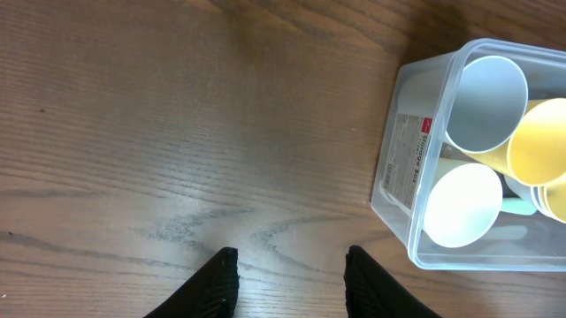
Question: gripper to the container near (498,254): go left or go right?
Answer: right

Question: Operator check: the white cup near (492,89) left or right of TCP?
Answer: right

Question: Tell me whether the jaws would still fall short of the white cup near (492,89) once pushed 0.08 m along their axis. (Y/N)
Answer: Y

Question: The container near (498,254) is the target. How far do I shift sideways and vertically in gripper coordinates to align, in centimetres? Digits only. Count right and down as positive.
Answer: 19.9, 12.4

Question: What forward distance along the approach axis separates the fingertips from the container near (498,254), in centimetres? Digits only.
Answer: 12.9

